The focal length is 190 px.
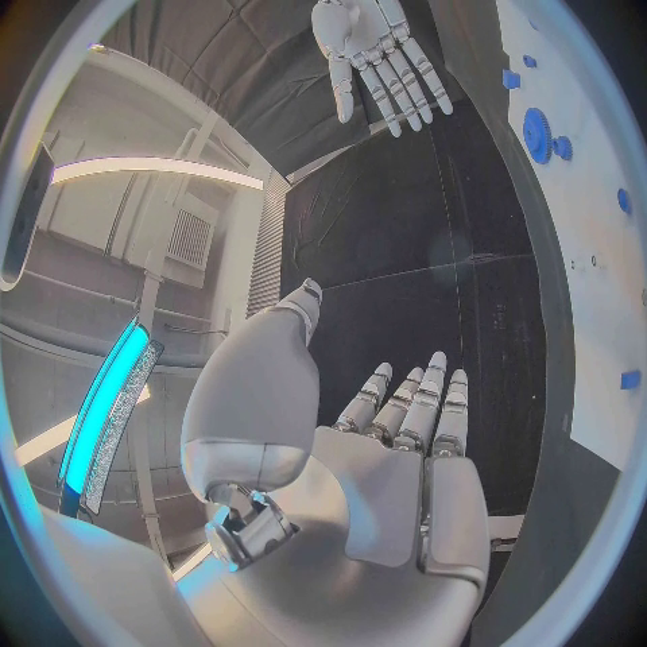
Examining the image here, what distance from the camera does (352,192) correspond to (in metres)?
0.947

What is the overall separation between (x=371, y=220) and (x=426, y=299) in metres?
0.433

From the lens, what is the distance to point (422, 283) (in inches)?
26.85

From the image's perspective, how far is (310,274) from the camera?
1.106m

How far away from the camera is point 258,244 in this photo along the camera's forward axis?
169.0 cm

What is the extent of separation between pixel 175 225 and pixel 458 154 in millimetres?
2358

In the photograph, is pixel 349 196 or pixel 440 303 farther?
pixel 349 196

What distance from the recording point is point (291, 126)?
92.8cm

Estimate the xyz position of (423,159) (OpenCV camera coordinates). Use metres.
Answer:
(0.469, -0.641, 0.667)

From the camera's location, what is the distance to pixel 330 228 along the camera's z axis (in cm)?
103.3

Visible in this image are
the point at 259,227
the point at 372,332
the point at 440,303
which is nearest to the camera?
the point at 440,303

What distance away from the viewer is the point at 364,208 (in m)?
0.886

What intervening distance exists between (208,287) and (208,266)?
0.703 ft

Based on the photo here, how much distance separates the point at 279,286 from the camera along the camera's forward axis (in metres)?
1.372

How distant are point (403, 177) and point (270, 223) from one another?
126.2 centimetres

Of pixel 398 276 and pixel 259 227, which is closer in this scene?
pixel 398 276

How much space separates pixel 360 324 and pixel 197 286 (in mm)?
1910

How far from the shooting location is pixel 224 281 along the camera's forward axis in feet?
6.173

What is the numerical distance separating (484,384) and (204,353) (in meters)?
2.499

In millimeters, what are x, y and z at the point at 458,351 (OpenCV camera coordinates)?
(495, 75, 574)

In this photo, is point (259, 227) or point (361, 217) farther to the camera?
point (259, 227)

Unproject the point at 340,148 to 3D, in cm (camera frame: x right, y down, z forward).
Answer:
(10.1, -102.1, 108.1)

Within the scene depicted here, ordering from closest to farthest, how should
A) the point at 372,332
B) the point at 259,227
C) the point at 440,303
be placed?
the point at 440,303
the point at 372,332
the point at 259,227
